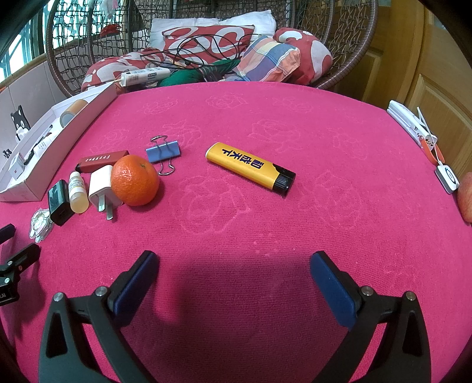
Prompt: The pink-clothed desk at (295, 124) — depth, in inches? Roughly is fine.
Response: 8

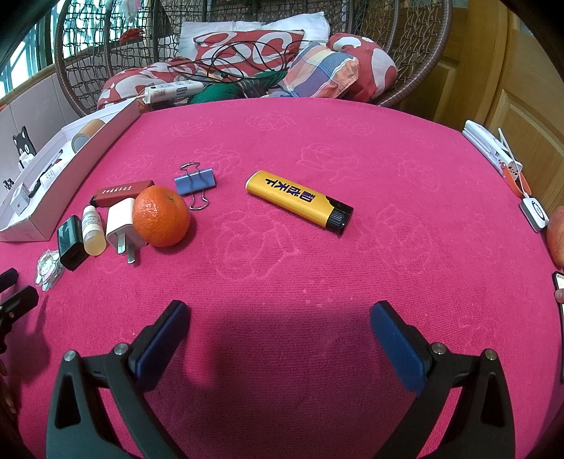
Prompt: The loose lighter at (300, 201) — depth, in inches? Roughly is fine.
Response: 6

